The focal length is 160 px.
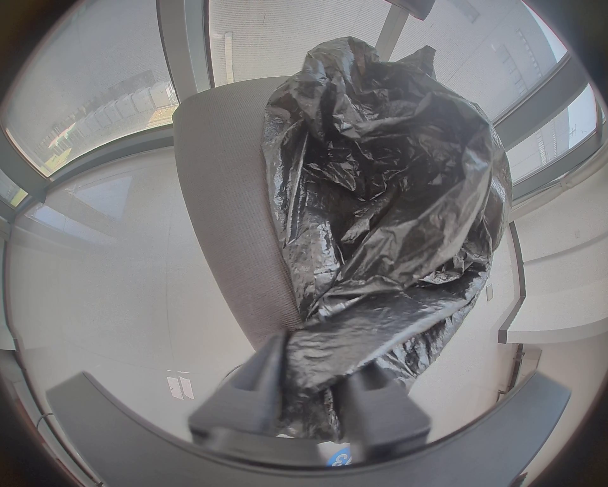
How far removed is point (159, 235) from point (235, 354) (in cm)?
47.5

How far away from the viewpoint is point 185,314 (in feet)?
1.405

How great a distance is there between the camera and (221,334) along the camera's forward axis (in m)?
0.441

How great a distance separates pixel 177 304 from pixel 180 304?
1.3 cm

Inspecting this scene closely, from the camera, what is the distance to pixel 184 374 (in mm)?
373

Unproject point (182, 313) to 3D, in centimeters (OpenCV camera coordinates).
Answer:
(-38.6, 22.3, 42.6)

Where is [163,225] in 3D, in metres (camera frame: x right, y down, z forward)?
(-0.495, -0.063, 0.468)

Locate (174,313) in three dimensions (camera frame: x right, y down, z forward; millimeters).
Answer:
(-415, 223, 420)

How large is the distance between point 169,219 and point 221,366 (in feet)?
1.736

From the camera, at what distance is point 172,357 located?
0.379 meters

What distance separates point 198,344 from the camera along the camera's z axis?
41.5cm

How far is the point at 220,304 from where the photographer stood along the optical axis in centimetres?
46.4

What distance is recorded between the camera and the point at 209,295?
462 mm

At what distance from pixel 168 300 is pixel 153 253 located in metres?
0.170

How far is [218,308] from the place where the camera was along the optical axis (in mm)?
459

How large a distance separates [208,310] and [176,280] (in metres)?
0.145

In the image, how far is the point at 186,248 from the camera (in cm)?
47.5

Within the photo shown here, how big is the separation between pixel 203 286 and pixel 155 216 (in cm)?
32.3
